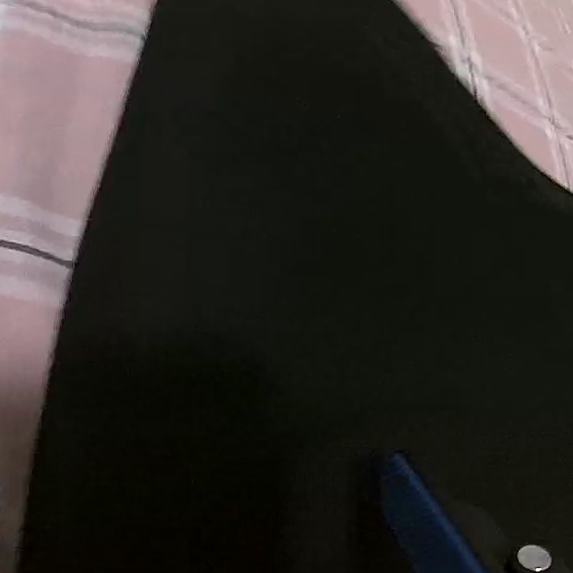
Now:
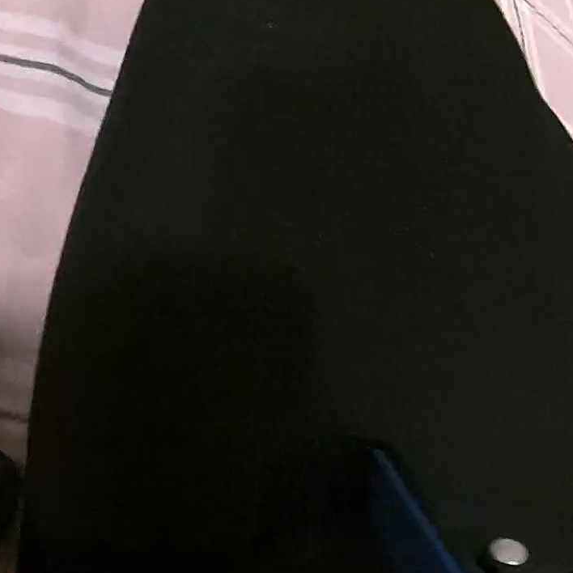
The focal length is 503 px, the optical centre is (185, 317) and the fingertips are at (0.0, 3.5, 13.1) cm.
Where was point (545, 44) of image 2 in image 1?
[506, 116]
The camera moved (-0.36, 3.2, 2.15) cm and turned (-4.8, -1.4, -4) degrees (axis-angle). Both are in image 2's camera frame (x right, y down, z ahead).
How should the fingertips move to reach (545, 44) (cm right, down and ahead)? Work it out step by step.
Match in image 1: (506, 116)
Lens distortion: too large to triangulate
Depth by eye ≈ 18.6 cm
Right of the camera ≈ 19.1 cm
Down from the camera ≈ -14.6 cm
From the fingertips = (right, down, depth) − fingertips = (19.1, -14.6, 18.6) − (0.0, 3.5, 13.1) = (19.1, -18.1, 5.5) cm
Would the fingertips close on that exact spot? no
